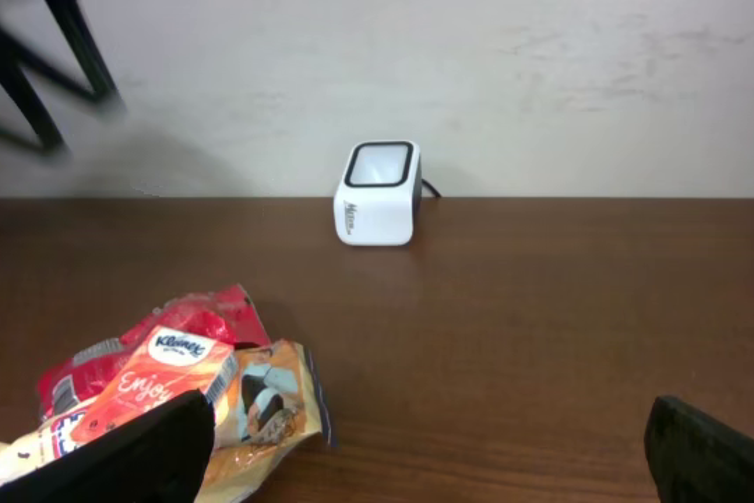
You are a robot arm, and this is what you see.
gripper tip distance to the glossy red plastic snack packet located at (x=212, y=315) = 290 millimeters
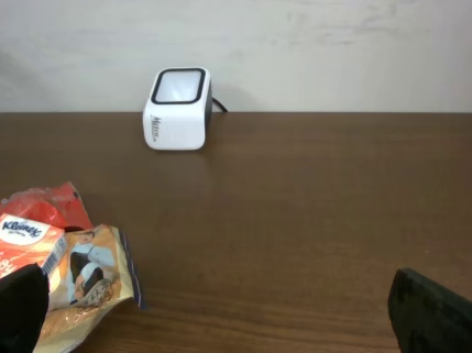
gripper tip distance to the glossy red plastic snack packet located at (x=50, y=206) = 288 millimeters
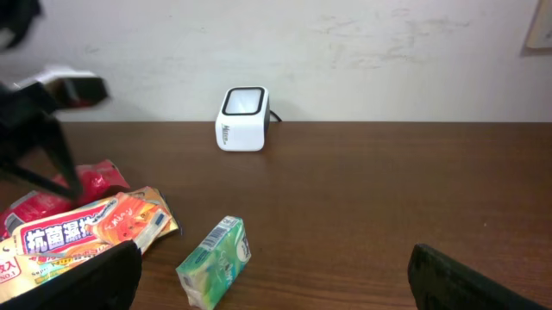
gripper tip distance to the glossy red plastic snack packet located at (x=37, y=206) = 337 millimeters
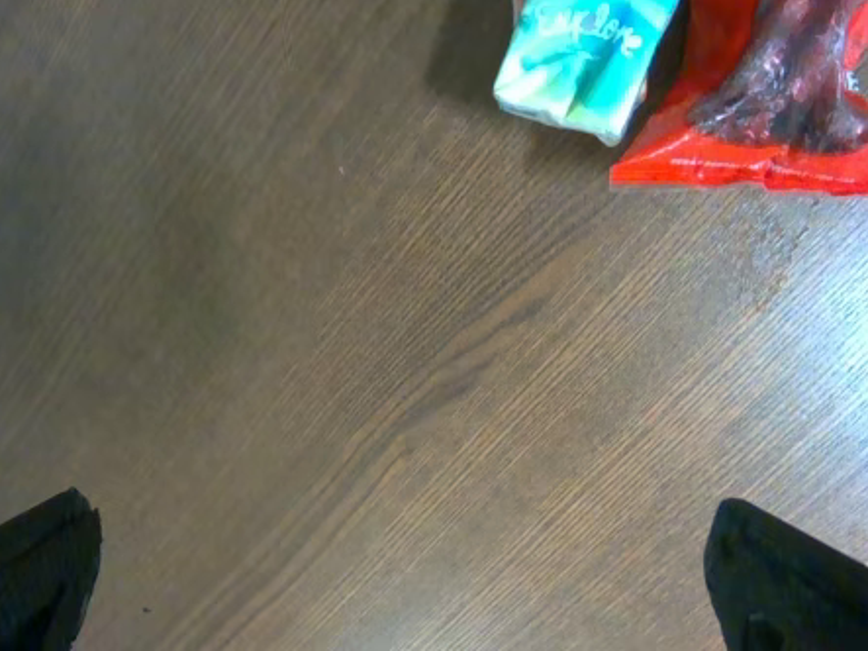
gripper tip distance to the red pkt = 204 millimeters
